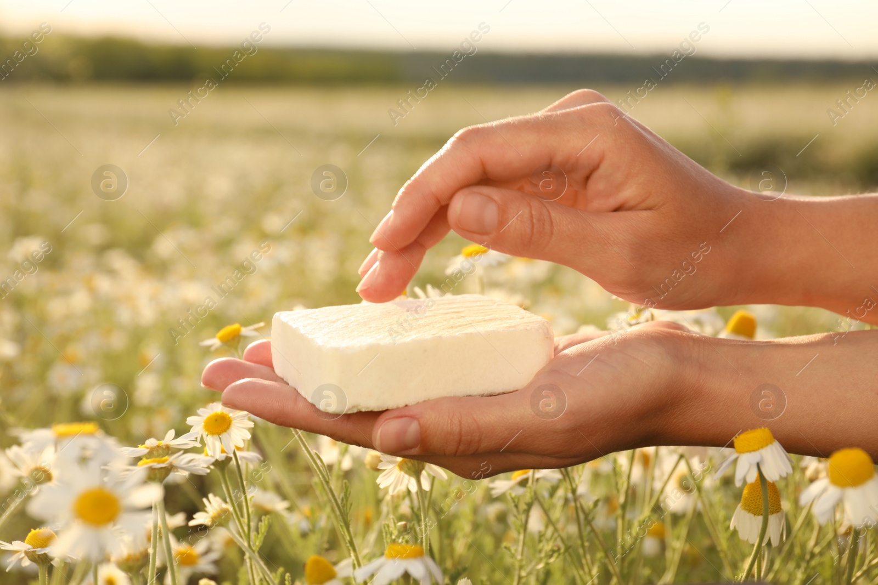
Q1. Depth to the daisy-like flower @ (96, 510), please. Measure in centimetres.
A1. It's about 29.9 centimetres away.

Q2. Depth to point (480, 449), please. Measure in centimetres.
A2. It's about 39.2 centimetres away.

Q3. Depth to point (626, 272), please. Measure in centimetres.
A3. It's about 43.5 centimetres away.

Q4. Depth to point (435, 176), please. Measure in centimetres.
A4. It's about 41.6 centimetres away.

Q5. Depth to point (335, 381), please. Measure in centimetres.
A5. It's about 41.0 centimetres away.

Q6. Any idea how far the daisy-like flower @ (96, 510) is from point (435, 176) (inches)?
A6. Around 7.5 inches, point to point.

